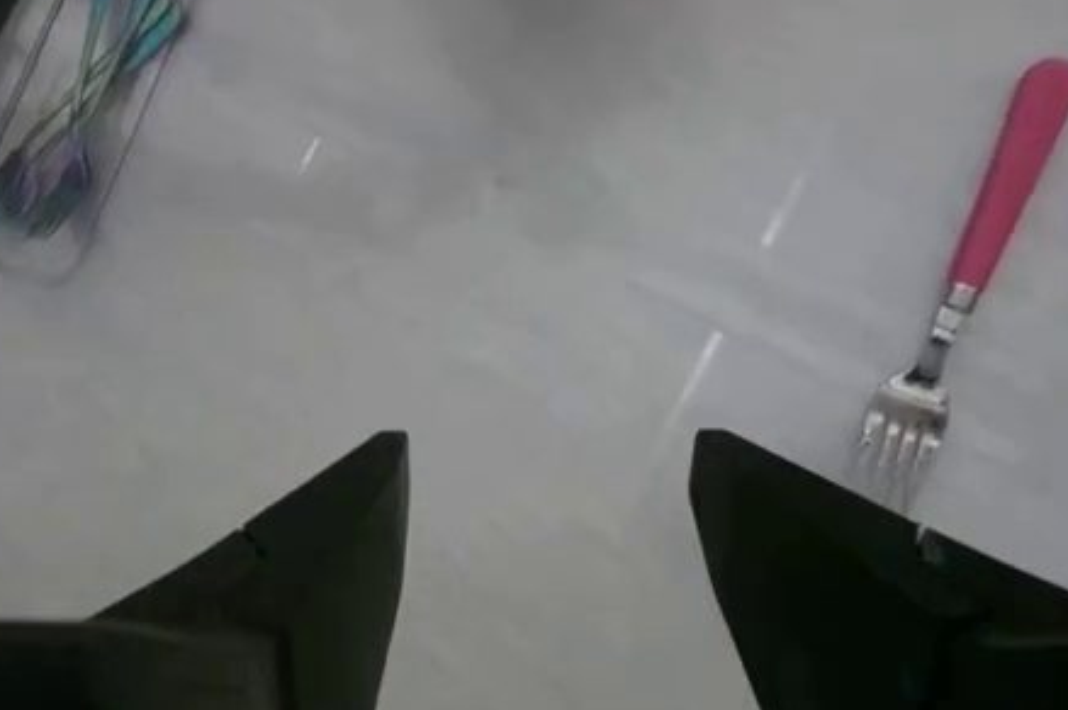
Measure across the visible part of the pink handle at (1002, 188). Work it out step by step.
Actual size ≈ 9.4 cm
Endpoints: (959, 282), (1062, 59)
Size in the image = √((1062 - 959)² + (282 - 59)²) = 246 px
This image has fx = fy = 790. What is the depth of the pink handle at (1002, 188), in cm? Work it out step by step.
Depth = focal length × actual size / size in the image = 790 × 9.4 / 246 = 30.2 cm
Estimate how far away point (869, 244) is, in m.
0.317
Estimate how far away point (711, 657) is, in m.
0.312
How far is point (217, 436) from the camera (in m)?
0.416
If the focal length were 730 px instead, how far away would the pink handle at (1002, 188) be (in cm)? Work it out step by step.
Depth = focal length × actual size / size in the image = 730 × 9.4 / 246 = 27.9 cm
